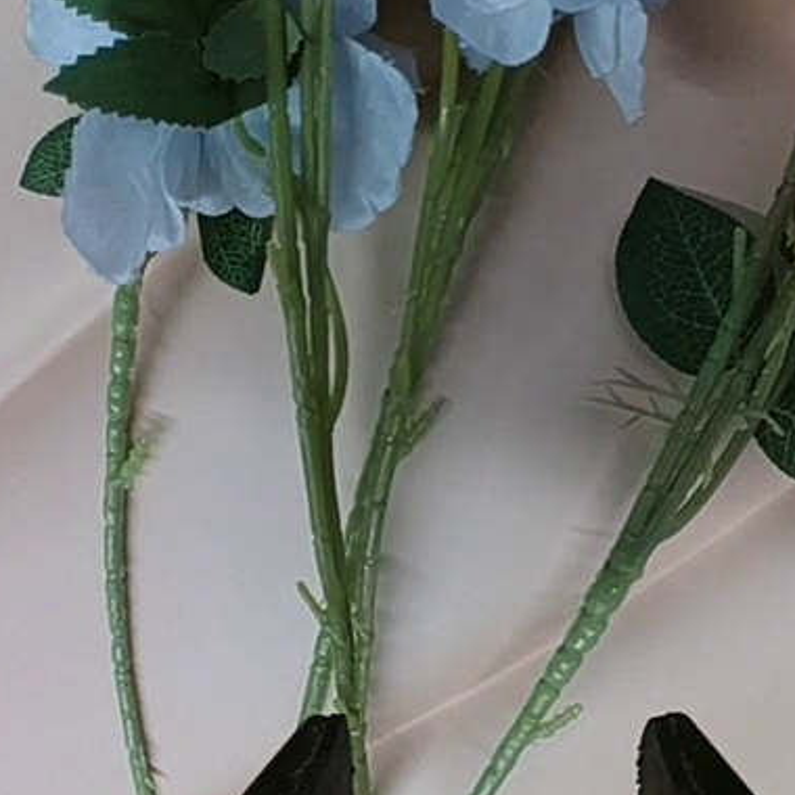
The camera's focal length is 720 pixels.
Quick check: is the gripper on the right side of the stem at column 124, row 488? yes
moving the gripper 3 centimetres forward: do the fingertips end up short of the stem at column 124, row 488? yes
